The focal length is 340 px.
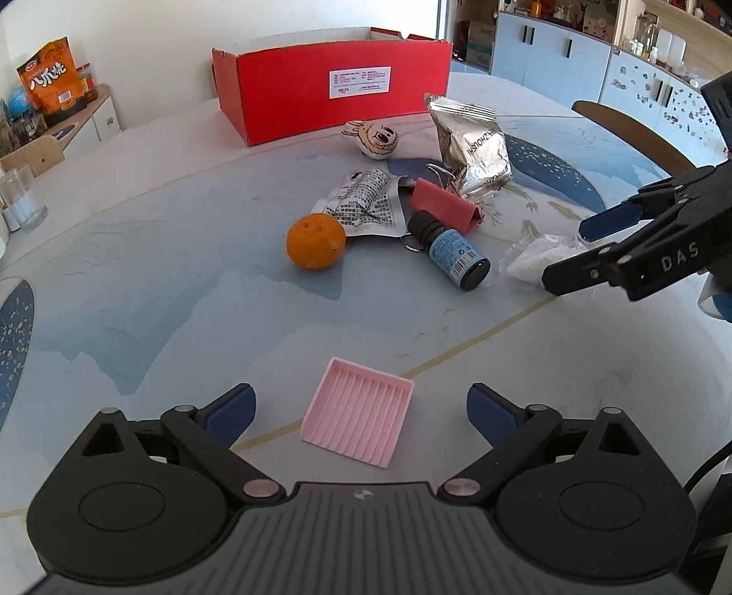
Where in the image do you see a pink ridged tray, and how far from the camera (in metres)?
(359,412), 0.154 metres

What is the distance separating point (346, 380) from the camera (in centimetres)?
16.3

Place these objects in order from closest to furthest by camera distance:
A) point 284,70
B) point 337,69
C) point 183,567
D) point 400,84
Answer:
point 183,567 < point 284,70 < point 337,69 < point 400,84

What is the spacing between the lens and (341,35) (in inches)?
17.33

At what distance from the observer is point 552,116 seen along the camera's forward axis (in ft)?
1.582

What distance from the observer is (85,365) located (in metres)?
0.165

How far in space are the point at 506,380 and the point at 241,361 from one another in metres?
0.141

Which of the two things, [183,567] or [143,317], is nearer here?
[183,567]

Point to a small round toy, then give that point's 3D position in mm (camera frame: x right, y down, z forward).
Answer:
(378, 137), at (16, -157, 297)

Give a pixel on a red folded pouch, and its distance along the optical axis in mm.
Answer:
(444, 206), 231 mm

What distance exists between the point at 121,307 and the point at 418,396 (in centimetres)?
20.1

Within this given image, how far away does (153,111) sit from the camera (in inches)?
34.66

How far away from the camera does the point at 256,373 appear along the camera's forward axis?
0.169 meters

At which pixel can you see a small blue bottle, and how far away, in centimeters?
(451,254), 19.7 centimeters

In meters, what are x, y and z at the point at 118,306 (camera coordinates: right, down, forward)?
(-0.170, 0.001, 0.196)

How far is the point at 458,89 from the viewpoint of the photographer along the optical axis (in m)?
0.519

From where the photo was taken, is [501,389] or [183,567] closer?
[183,567]

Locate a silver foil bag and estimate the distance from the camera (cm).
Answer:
[471,147], 25.2 cm

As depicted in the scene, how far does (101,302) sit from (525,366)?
0.285 m

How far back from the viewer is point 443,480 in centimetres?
13.4

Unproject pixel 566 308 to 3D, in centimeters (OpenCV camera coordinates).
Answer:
(13.4, 0.3, 19.6)

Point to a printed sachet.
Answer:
(366, 204)

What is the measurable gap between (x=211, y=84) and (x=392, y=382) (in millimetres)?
1219
